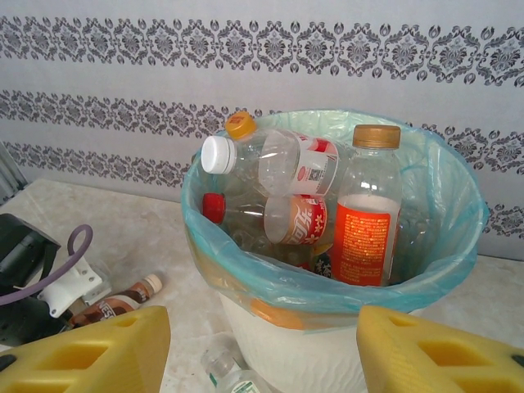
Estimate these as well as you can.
**Someone facing the camera is told to glance toward the cap at (368, 135). With 12 o'clock straight ahead, should they glance nearer 3 o'clock or 9 o'clock?
A) 3 o'clock B) 9 o'clock**
B) 9 o'clock

**Does the cap at (368, 135) lie within pixel columns width / 2 to width?
A) no B) yes**
B) yes

**If a horizontal line swept down the image from its top edge, which would it touch first, the bottle at (370, 196) or the cap at (368, 135)?
A) the cap B) the bottle**
A) the cap

**If a marble started at the bottle at (370, 196) and rolled straight toward the right edge of the photo, would it cross the photo's centre line?
A) yes B) no**
B) no

